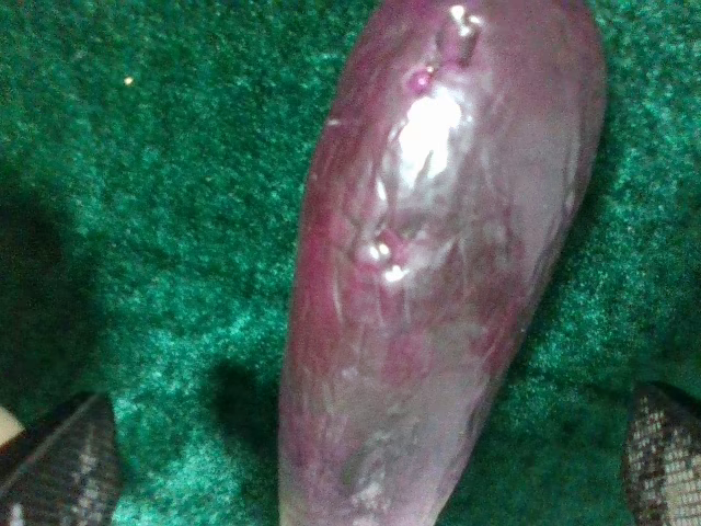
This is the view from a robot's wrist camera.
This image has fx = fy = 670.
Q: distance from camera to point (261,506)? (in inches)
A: Estimated at 6.5 in.
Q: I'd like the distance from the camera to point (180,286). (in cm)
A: Around 14.6 cm.
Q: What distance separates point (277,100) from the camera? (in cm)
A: The camera is 13.3 cm from point (277,100).
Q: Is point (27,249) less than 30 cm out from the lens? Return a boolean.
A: True
